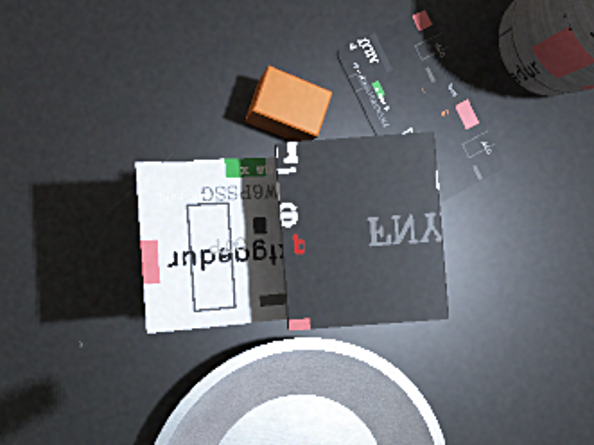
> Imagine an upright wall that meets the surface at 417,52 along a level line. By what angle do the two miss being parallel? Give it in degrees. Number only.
90
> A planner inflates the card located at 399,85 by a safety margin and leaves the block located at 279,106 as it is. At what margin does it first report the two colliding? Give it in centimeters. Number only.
1.9
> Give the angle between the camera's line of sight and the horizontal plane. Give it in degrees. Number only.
76
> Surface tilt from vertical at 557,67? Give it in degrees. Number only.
7
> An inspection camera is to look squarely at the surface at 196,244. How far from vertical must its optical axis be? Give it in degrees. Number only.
0
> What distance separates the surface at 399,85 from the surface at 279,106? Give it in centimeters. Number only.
6.9
